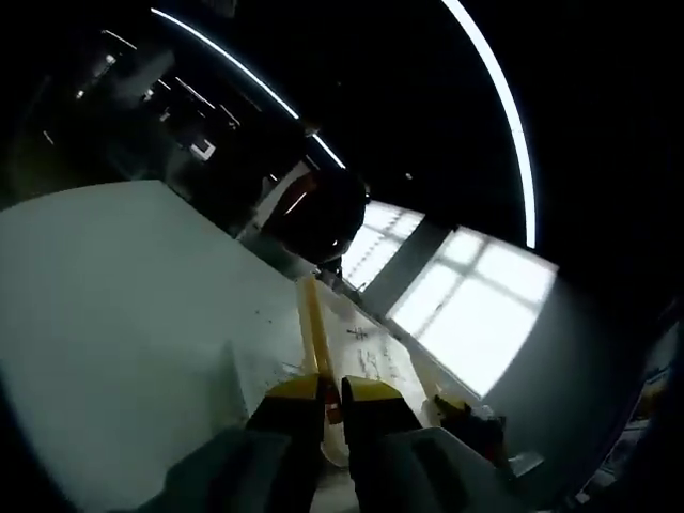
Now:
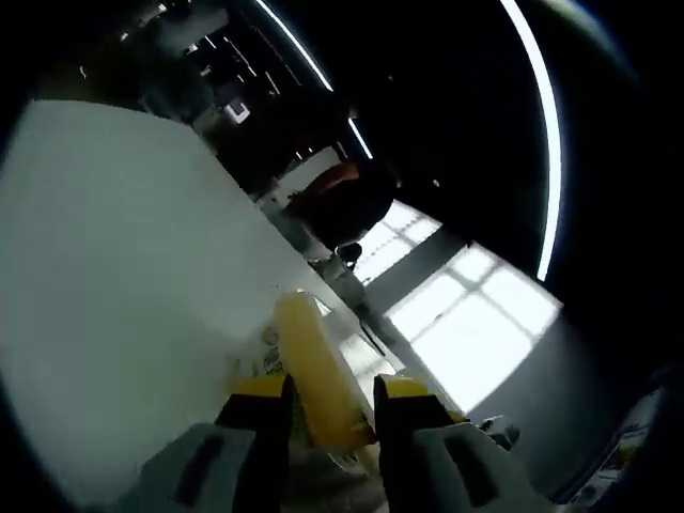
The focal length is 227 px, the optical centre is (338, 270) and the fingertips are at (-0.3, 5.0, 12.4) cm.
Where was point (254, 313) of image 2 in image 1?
[237, 338]
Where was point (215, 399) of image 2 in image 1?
[205, 419]
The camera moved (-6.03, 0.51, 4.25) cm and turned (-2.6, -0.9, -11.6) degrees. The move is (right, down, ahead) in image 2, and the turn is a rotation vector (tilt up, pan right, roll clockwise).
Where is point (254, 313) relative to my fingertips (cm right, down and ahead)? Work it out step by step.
Same point in image 1: (237, 338)
Lens distortion: too large to triangulate
Depth ≈ 28.8 cm
Right of the camera ≈ -11.3 cm
Down from the camera ≈ 5.9 cm
Offset = (right, down, depth) − fingertips = (-11.3, 5.9, 28.8) − (-0.3, 5.0, 12.4) = (-11.0, 0.9, 16.4) cm
Between the fingers? no
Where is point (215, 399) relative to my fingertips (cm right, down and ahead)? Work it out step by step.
Same point in image 1: (205, 419)
Lens distortion: too large to triangulate
Depth ≈ 13.0 cm
Right of the camera ≈ -9.2 cm
Down from the camera ≈ 9.6 cm
Offset = (right, down, depth) − fingertips = (-9.2, 9.6, 13.0) − (-0.3, 5.0, 12.4) = (-8.9, 4.6, 0.6) cm
Between the fingers? no
